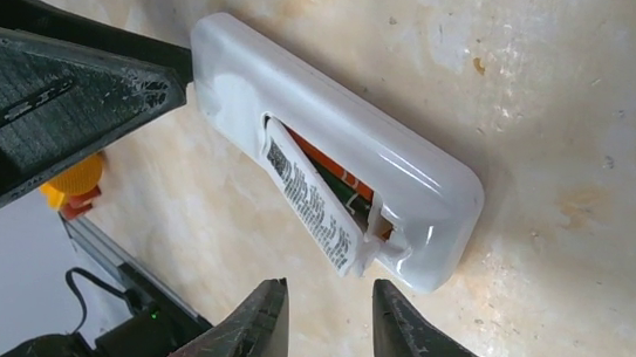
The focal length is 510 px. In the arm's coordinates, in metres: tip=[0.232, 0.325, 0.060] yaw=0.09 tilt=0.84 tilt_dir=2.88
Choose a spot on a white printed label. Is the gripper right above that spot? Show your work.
White printed label: pixel (310, 205)
Going straight down, the gripper lands at: (358, 267)
Gap right in the image: about -0.025 m
Gap up in the image: about 0.008 m
Image right, in the arm's axes = (cos(yaw), sin(yaw)) = (cos(0.09), sin(0.09)) = (0.996, 0.090)
Image up, in the arm's axes = (-sin(yaw), cos(yaw)) = (-0.090, 0.996)
Move = gap right * image right + gap up * image up = -0.025 * (0.996, 0.090) + 0.008 * (-0.090, 0.996) = (-0.026, 0.006) m
Target = tip + move = (0.232, 0.325) + (-0.026, 0.006) = (0.206, 0.331) m
Distance to move = sqrt((-0.026)^2 + 0.006^2) = 0.027 m
Lined up (within 0.02 m)? 0.027 >= 0.02, so no
